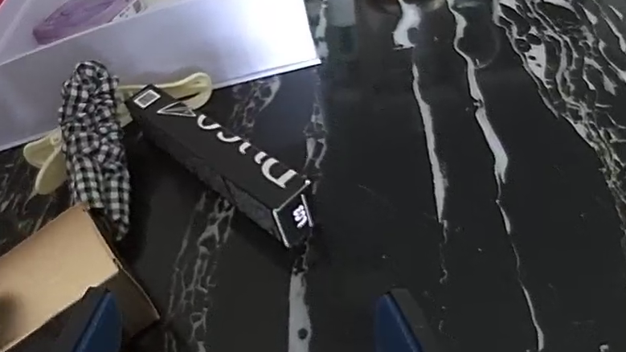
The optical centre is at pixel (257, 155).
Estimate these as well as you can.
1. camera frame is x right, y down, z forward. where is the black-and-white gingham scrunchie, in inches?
(-3.0, -0.7, 9.3)
